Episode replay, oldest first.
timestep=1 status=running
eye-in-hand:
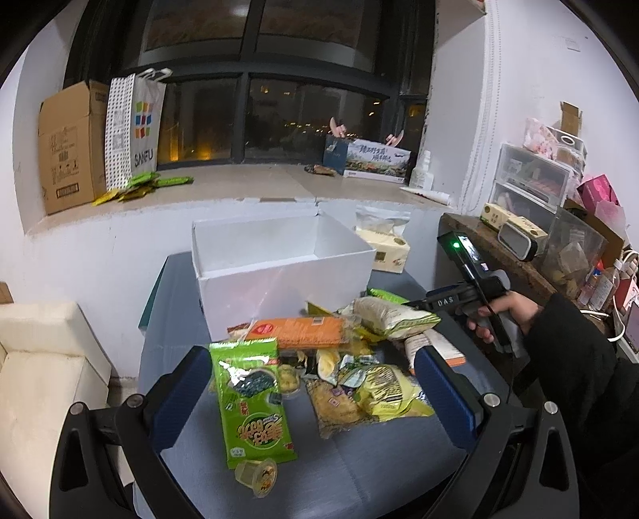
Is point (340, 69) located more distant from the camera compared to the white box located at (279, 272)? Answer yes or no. yes
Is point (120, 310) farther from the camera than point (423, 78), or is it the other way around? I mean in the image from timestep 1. point (423, 78)
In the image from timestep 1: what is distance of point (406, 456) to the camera around 227mm
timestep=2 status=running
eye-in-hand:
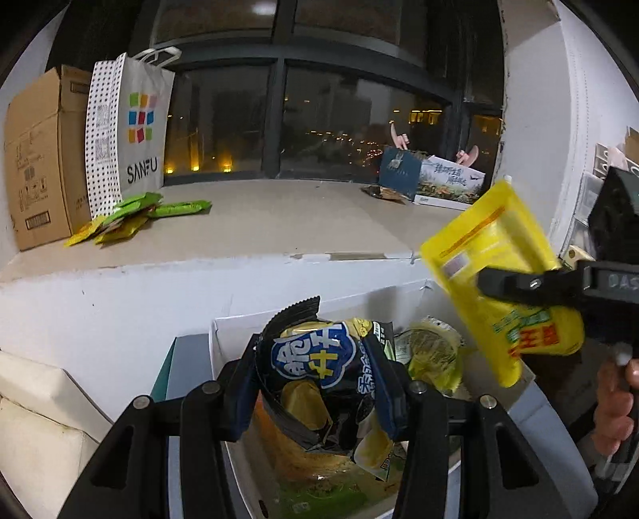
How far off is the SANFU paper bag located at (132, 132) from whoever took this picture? around 398mm
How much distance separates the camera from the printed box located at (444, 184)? around 647mm
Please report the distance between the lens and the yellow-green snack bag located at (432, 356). around 224mm
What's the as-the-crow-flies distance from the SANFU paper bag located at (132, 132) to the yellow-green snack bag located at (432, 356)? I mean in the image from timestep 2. around 737mm
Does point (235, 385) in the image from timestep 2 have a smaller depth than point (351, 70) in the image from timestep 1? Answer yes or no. yes
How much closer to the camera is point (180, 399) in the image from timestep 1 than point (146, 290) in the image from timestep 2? 209mm
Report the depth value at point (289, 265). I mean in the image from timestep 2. around 323mm
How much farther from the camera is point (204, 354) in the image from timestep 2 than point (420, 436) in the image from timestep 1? 68mm
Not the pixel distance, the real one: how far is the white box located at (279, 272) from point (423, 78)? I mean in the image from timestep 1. around 1177mm
